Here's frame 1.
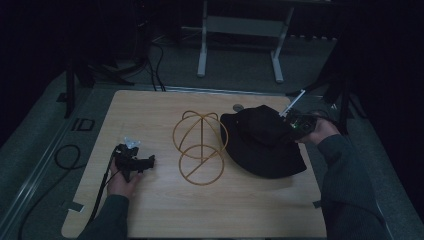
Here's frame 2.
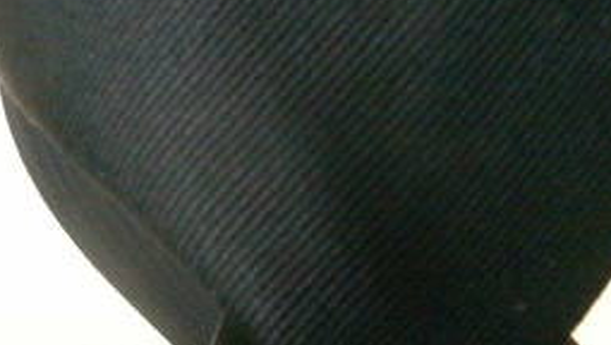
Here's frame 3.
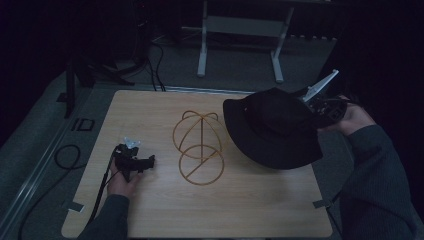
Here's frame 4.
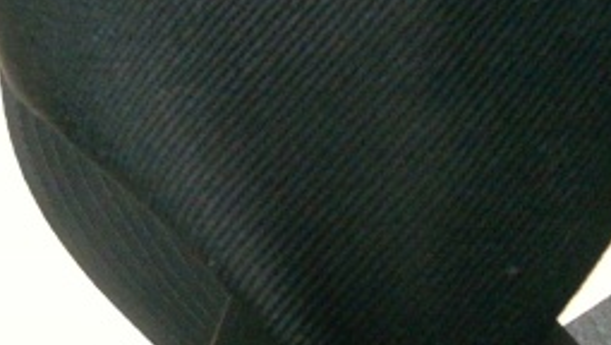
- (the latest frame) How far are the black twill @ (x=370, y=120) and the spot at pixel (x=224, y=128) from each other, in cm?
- About 2 centimeters
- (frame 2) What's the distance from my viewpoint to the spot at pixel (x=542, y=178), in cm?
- About 6 centimeters
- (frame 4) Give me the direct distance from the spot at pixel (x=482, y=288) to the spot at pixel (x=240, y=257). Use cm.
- About 3 centimeters
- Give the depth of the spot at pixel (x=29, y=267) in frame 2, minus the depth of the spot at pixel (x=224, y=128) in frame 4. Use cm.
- 19 centimeters
